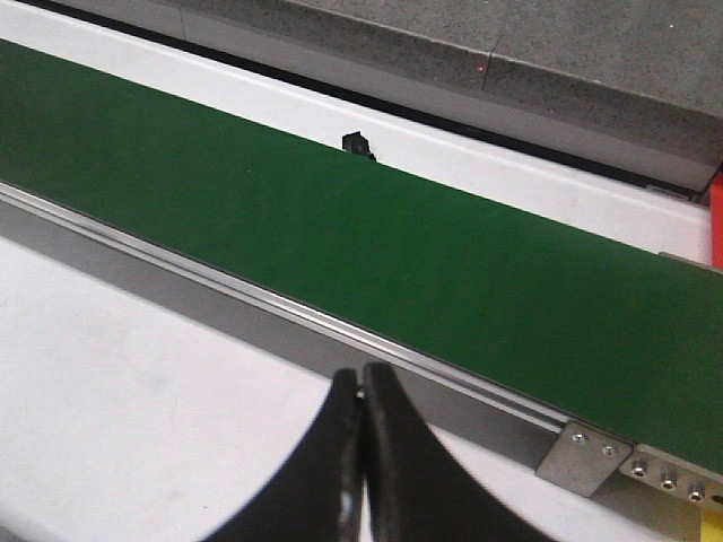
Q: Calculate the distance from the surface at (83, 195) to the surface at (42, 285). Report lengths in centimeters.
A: Just about 8.4 centimeters.
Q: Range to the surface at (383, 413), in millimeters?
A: 91 millimeters from the camera.
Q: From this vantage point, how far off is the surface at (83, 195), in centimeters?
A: I'd estimate 38.6 centimeters.
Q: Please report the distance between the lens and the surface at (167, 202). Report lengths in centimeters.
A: Approximately 38.5 centimeters.
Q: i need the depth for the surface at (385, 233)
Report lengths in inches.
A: Roughly 14.9 inches from the viewpoint.
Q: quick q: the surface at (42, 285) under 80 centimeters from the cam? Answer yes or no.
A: Yes
